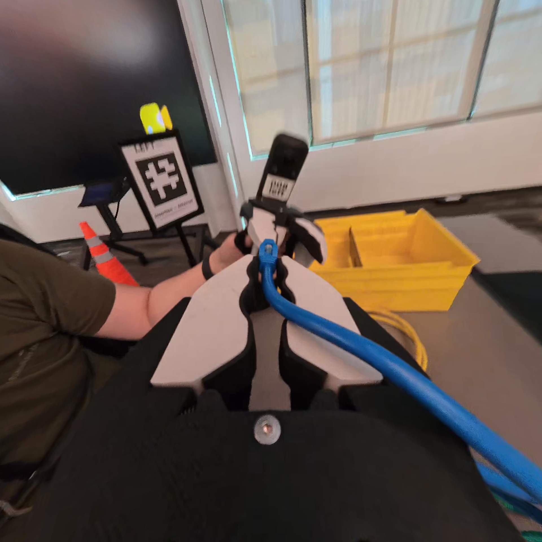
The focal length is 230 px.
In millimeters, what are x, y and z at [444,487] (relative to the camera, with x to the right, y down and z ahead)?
(32, 40, 42)

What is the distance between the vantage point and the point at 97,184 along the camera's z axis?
60.37 inches

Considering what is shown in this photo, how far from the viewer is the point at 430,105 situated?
7.391ft

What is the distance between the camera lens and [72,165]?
1.48m

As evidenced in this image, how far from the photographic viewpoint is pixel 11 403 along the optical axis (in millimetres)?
286

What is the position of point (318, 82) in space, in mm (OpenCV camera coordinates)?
(480, -1895, 2283)

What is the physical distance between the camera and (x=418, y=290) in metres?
0.36

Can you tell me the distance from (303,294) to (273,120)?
115.05 inches

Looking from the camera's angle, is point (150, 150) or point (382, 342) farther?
point (150, 150)

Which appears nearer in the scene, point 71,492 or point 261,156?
point 71,492

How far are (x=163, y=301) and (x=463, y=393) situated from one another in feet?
1.52

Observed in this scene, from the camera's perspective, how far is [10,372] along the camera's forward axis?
0.29 metres

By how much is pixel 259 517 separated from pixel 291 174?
310mm

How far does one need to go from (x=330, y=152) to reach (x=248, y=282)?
2.84 meters

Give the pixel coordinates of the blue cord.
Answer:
(337,328)

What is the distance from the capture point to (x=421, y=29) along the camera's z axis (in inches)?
78.66

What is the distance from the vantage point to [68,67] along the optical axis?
46.99 inches

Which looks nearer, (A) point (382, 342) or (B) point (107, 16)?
(A) point (382, 342)
